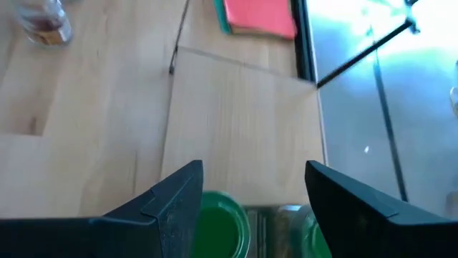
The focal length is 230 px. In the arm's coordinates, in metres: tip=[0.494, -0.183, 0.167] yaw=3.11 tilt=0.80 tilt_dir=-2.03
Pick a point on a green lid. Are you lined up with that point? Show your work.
Green lid: at (222, 228)
Where the gripper would land if lowered straight down: (181, 196)
Error right in the picture ≈ -0.006 m (measured in the arm's xy plane; from this camera angle, the point appears right of the landing spot)
Error up in the picture ≈ -0.027 m
Picture right, in the arm's axes = (cos(yaw), sin(yaw)) = (cos(3.11), sin(3.11)) = (-1.000, 0.032)
Picture up, in the arm's axes = (-sin(yaw), cos(yaw)) = (-0.032, -1.000)
Move = error right × picture right + error up × picture up = -0.006 × (-1.000, 0.032) + (-0.027) × (-0.032, -1.000) = (0.007, 0.027) m
Goal = tip + move = (0.494, -0.183) + (0.007, 0.027) = (0.501, -0.156) m
Length of the move = √(0.007² + 0.027²) = 0.028 m
Lined up (within 0.02 m)? 0.028 ≥ 0.02, so no
